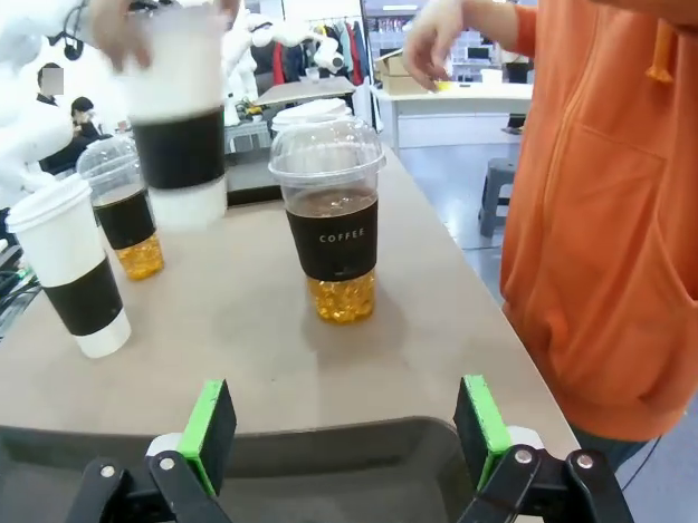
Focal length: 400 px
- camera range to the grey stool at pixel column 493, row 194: 2237mm
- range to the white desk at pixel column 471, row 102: 1763mm
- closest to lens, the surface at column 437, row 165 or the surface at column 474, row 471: the surface at column 474, row 471
